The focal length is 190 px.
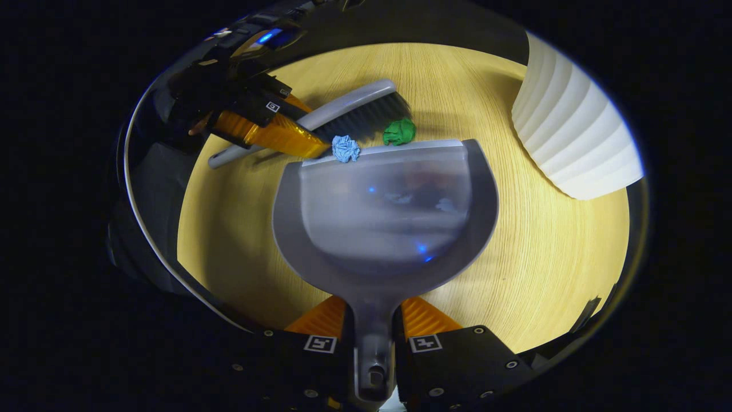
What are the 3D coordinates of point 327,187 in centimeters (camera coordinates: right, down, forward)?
(-4.4, -2.9, 19.6)

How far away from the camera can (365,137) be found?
19.5 cm

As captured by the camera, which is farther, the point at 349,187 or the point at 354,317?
the point at 349,187

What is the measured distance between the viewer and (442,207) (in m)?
0.162

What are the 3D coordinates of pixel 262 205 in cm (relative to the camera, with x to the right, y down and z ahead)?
(-14.9, -0.8, 23.1)

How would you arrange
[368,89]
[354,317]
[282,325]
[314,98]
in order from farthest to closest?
1. [314,98]
2. [282,325]
3. [368,89]
4. [354,317]

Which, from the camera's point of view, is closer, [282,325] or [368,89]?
[368,89]

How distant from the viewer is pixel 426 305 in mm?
100

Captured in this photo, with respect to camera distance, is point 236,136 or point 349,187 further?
point 349,187

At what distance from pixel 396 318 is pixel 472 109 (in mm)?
280

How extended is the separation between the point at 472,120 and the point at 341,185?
0.632 ft

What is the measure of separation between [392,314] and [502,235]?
136 mm

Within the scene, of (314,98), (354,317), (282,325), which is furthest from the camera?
(314,98)

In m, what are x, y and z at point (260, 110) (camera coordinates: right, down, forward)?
(-0.091, -0.097, 0.115)

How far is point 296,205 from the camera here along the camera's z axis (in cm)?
19.4

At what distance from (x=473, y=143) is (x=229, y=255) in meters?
0.377

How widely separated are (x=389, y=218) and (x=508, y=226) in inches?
4.92

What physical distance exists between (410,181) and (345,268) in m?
0.114

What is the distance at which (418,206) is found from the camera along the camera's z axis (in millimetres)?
168

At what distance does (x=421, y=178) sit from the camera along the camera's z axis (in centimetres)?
17.0

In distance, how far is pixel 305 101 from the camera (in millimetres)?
268

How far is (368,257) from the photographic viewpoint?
168 mm

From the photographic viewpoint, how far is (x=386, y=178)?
17.9 centimetres
